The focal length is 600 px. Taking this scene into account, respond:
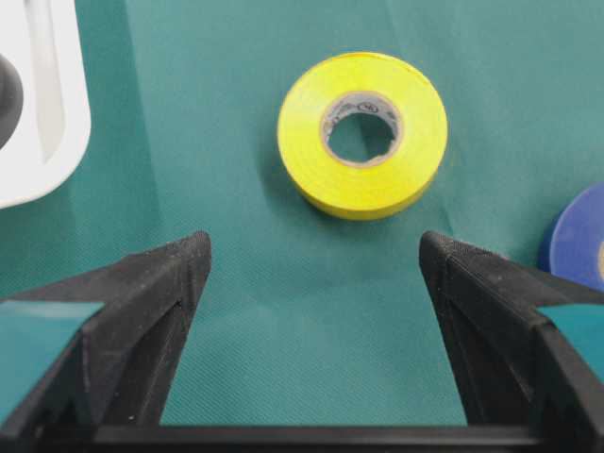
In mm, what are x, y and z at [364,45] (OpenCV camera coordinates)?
(33, -85, 300)

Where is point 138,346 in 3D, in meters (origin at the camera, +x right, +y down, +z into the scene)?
(-0.036, 0.029, 0.138)

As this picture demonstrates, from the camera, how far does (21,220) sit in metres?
0.29

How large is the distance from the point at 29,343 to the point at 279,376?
17.8 cm

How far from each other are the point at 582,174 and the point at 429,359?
108 mm

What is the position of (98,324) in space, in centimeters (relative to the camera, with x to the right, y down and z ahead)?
(-3.3, 1.8, 10.1)

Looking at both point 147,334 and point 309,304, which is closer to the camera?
point 147,334

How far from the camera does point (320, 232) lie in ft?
0.91

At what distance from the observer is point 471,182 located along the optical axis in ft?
0.91

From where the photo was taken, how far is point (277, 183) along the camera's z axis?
28.5cm

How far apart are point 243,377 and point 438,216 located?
0.11 metres

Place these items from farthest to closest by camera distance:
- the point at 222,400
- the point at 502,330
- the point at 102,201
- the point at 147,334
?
the point at 102,201 → the point at 222,400 → the point at 147,334 → the point at 502,330

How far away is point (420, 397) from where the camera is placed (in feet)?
0.84

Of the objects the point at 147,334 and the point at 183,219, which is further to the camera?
the point at 183,219

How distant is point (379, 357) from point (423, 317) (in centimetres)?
2.5

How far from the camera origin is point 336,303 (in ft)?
0.88

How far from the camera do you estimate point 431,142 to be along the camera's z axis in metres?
0.27

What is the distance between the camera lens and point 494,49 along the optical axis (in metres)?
0.29

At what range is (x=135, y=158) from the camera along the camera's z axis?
0.29 m

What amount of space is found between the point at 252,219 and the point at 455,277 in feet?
0.52

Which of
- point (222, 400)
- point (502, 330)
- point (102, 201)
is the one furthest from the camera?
point (102, 201)

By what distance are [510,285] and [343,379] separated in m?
0.16

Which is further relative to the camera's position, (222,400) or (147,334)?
(222,400)
